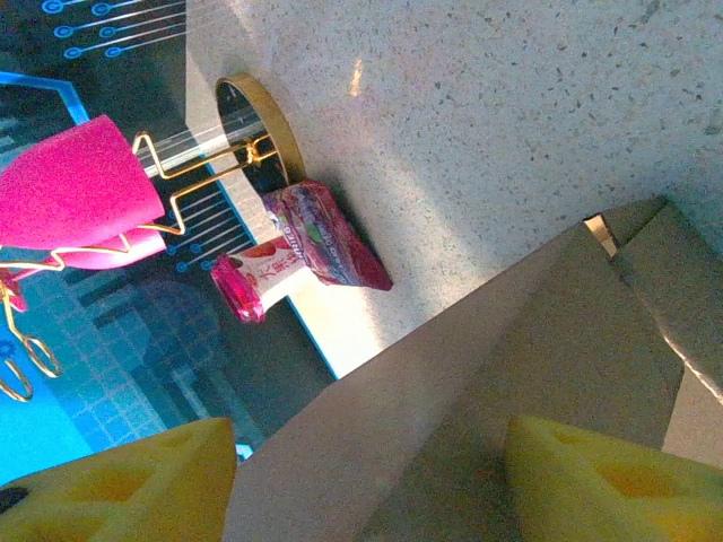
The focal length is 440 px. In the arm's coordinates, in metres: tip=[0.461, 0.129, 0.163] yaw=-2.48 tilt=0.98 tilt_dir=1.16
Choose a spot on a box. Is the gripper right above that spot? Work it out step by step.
Box: pixel (576, 338)
Spot straight below the gripper: (717, 168)
Gap right in the image ≈ 0.008 m, ignoring height (the point only appears left of the landing spot because of the viewpoint)
Gap up in the image ≈ -0.020 m
Image right, in the arm's axes = (cos(yaw), sin(yaw)) = (cos(-2.48), sin(-2.48)) = (-0.789, -0.614)
Image up, in the arm's axes = (-sin(yaw), cos(yaw)) = (0.614, -0.789)
Move = gap right * image right + gap up * image up = 0.008 * (-0.789, -0.614) + (-0.020) * (0.614, -0.789) = (-0.019, 0.011) m
New position = tip + move = (0.461, 0.129) + (-0.019, 0.011) = (0.442, 0.140) m
Distance to move = sqrt((-0.019)^2 + 0.011^2) = 0.022 m
Lined up (within 0.02 m)? 0.022 >= 0.02, so no
